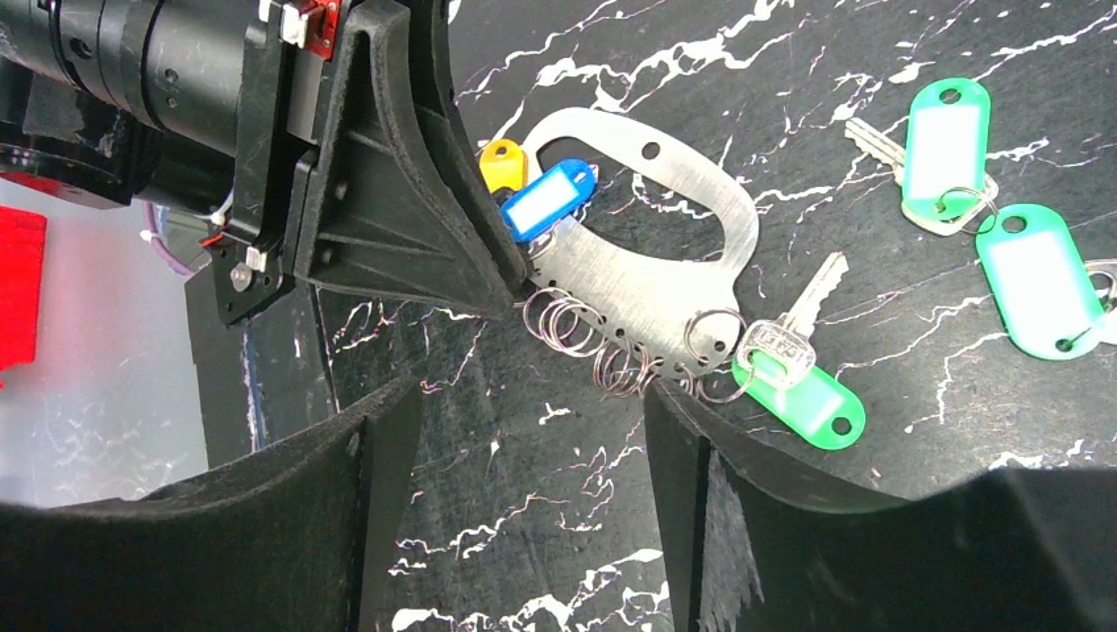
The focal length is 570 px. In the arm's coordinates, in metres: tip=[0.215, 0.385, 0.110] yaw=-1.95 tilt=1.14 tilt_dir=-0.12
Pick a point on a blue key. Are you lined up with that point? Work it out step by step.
Blue key: at (548, 199)
Spot straight below the gripper: (653, 404)
Error right in the image ≈ -0.039 m
Error up in the image ≈ 0.091 m
Image right, in the arm's axes = (cos(yaw), sin(yaw)) = (cos(-1.95), sin(-1.95)) = (-0.370, -0.929)
Image up, in the arm's axes = (-sin(yaw), cos(yaw)) = (0.929, -0.370)
Move = error right × image right + error up × image up = -0.039 × (-0.370, -0.929) + 0.091 × (0.929, -0.370) = (0.099, 0.003) m
New position = tip + move = (0.215, 0.385) + (0.099, 0.003) = (0.314, 0.388) m
Length of the move = √(0.099² + 0.003²) = 0.099 m
Lined up (within 0.02 m)? 0.099 ≥ 0.02, so no
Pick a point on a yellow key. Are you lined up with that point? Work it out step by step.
Yellow key: at (503, 165)
Spot straight below the gripper: (653, 404)
Error right in the image ≈ -0.064 m
Error up in the image ≈ 0.114 m
Image right, in the arm's axes = (cos(yaw), sin(yaw)) = (cos(-1.95), sin(-1.95)) = (-0.370, -0.929)
Image up, in the arm's axes = (-sin(yaw), cos(yaw)) = (0.929, -0.370)
Move = error right × image right + error up × image up = -0.064 × (-0.370, -0.929) + 0.114 × (0.929, -0.370) = (0.130, 0.017) m
New position = tip + move = (0.215, 0.385) + (0.130, 0.017) = (0.345, 0.402) m
Length of the move = √(0.130² + 0.017²) = 0.131 m
Lined up (within 0.02 m)? 0.131 ≥ 0.02, so no
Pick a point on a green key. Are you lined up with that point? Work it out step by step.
Green key: at (805, 402)
Spot straight below the gripper: (653, 404)
Error right in the image ≈ 0.057 m
Error up in the image ≈ -0.001 m
Image right, in the arm's axes = (cos(yaw), sin(yaw)) = (cos(-1.95), sin(-1.95)) = (-0.370, -0.929)
Image up, in the arm's axes = (-sin(yaw), cos(yaw)) = (0.929, -0.370)
Move = error right × image right + error up × image up = 0.057 × (-0.370, -0.929) + (-0.001) × (0.929, -0.370) = (-0.022, -0.053) m
New position = tip + move = (0.215, 0.385) + (-0.022, -0.053) = (0.193, 0.332) m
Length of the move = √((-0.022)² + (-0.053)²) = 0.057 m
Lined up (within 0.02 m)? 0.057 ≥ 0.02, so no
